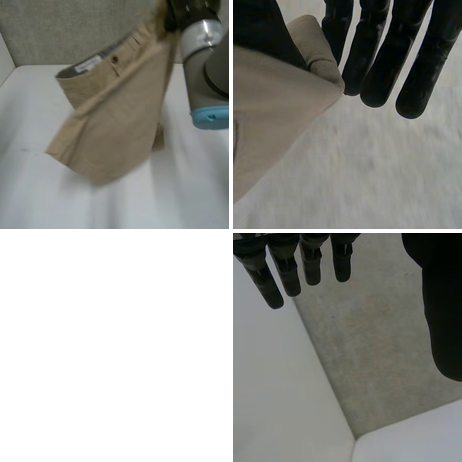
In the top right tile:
1. Depth to the point at (390, 105), please. Round it.
~63 cm.
2. What is the distance between the camera and the point at (293, 198)? Round it.
~58 cm.
3. How far away from the viewer does the point at (303, 227) sit? Round it.
~56 cm.
4. Estimate the distance that separates the point at (383, 173) and the point at (390, 105). Round it.
~19 cm.
